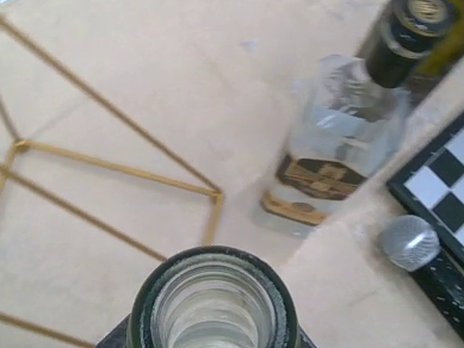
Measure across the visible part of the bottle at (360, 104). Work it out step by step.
Real span: about 6.2 cm
Opposite edges: (313, 84), (402, 123)
Apparent span = sqrt((402 - 313)^2 + (123 - 84)^2) = 97 px
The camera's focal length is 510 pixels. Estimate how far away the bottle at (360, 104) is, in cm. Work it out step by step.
Depth = focal length * real span / apparent span = 510 * 6.2 / 97 = 32.6 cm
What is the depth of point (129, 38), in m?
0.55
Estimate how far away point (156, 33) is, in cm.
55.2
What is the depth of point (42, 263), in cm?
45.8
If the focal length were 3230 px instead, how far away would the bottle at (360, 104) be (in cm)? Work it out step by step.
Depth = focal length * real span / apparent span = 3230 * 6.2 / 97 = 206.5 cm
